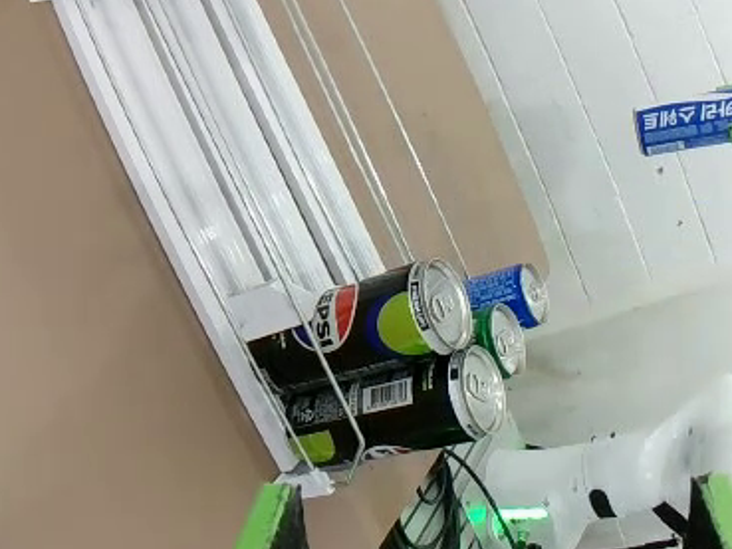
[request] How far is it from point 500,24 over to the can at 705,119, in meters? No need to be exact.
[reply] 1.40 m
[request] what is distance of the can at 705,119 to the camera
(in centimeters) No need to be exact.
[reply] 62 cm
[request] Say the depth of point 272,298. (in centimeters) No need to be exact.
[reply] 45 cm
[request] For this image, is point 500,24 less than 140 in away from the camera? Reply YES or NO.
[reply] YES
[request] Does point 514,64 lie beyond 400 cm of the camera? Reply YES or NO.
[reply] NO
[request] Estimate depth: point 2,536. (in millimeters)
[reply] 296 mm
